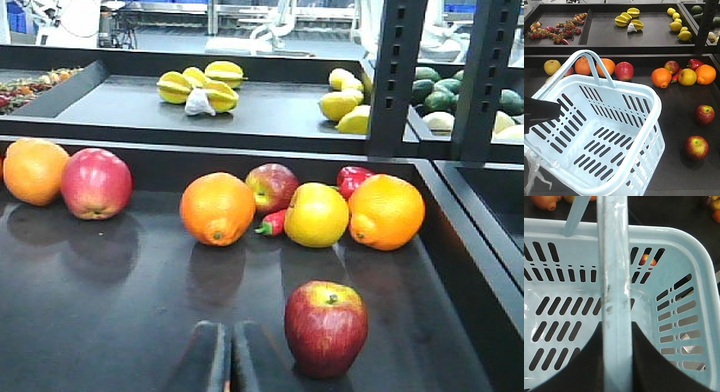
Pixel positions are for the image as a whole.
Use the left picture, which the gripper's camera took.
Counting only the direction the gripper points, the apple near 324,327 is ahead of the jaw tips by 32.5cm.
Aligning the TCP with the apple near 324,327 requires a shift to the right.
